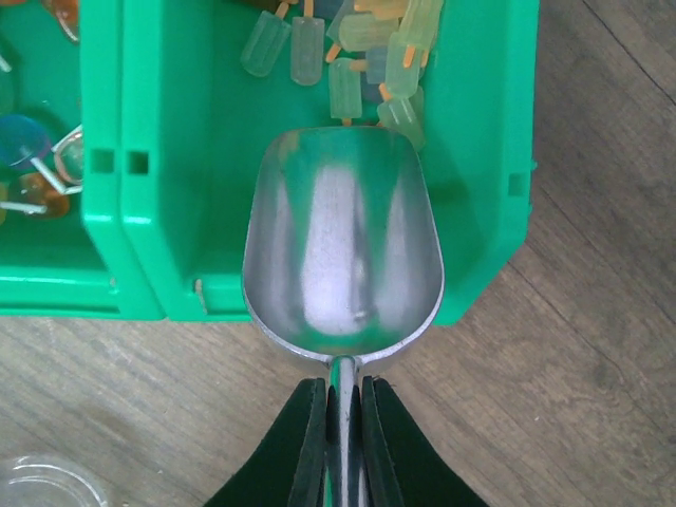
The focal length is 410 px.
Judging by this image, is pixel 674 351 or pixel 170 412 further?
pixel 674 351

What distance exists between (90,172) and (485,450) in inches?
9.67

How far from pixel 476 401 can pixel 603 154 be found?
153 millimetres

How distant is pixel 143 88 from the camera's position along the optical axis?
11.7 cm

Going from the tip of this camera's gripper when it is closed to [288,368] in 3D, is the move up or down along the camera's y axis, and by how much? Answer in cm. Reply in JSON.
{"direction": "down", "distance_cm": 2.7}

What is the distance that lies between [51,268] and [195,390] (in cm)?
10.0

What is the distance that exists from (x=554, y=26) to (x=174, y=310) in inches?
8.84

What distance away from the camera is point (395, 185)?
11.9cm

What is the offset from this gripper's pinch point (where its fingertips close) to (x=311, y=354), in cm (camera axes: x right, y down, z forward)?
(-0.8, -1.0, 0.6)

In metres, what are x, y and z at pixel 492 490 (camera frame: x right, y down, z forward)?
(0.095, 0.144, 0.247)

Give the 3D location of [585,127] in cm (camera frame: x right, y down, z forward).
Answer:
(13.2, -6.7, 21.5)

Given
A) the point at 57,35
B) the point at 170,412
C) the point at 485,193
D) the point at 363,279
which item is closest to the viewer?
the point at 363,279

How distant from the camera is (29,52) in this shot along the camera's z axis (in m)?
0.18

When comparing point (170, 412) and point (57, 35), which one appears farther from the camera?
point (170, 412)

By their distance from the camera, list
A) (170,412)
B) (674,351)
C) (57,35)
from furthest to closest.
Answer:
1. (674,351)
2. (170,412)
3. (57,35)

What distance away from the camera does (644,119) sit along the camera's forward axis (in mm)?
218

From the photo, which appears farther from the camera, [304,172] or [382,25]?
[382,25]

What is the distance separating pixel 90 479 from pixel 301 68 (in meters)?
0.24

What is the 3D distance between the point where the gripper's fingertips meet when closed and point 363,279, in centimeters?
3.0

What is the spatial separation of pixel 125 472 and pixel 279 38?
24.0 cm

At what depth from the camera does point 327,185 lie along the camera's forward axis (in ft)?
0.38

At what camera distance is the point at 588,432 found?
24.6 centimetres

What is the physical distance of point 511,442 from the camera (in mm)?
242

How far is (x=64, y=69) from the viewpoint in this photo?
183mm

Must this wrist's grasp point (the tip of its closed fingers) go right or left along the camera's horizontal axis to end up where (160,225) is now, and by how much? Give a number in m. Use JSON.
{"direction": "left", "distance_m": 0.054}

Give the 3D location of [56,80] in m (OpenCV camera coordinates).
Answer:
(-0.126, -0.078, 0.184)

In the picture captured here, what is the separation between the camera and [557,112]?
0.698 feet
